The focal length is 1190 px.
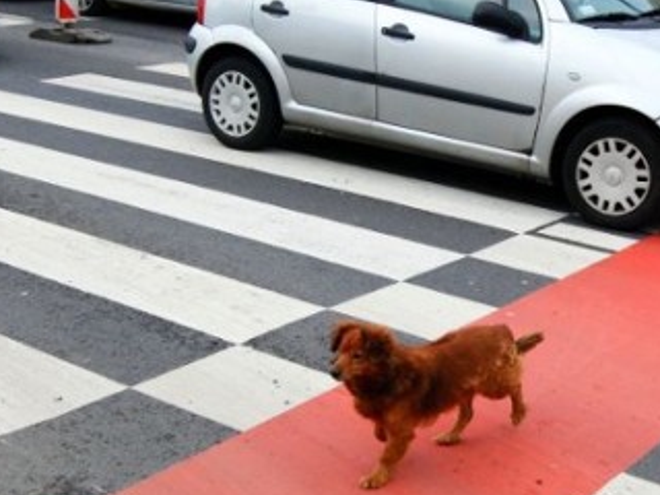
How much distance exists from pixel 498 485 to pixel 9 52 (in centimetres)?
1002

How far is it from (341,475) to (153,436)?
0.76 meters

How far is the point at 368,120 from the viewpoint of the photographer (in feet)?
26.1

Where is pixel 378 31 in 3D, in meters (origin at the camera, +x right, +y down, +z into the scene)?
(0.31, -1.39, 7.69)

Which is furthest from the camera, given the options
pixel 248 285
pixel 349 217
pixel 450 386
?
pixel 349 217

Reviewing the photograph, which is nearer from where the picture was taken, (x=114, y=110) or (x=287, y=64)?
(x=287, y=64)

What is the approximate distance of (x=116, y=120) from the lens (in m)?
9.78

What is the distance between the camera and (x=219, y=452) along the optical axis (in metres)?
4.33

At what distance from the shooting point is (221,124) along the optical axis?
8.86m

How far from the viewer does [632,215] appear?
23.0ft

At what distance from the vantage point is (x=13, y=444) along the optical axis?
14.5 ft

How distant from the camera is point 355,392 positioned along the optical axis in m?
3.72

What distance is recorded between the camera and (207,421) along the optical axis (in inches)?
180

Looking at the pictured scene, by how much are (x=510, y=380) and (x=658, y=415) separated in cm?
78

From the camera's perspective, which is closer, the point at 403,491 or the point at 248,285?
the point at 403,491

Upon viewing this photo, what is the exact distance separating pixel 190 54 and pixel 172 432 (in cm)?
485

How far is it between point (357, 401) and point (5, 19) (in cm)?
1282

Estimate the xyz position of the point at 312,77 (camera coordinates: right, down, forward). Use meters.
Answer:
(-0.12, -1.16, 8.14)

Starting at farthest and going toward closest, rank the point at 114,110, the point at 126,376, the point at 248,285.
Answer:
the point at 114,110, the point at 248,285, the point at 126,376

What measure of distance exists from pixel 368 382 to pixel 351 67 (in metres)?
4.51

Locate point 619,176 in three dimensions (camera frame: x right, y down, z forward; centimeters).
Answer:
(173, -42, 701)

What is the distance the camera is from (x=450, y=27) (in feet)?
24.4

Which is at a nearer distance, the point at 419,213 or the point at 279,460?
the point at 279,460
